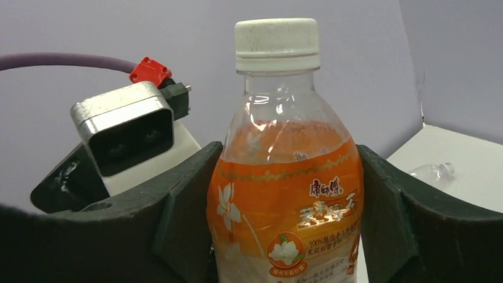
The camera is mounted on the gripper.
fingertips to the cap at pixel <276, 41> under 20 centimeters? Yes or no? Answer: Yes
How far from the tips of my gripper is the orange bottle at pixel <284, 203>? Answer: Around 0.056 meters
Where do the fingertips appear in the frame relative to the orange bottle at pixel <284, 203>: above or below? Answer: Above
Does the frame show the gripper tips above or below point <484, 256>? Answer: Above
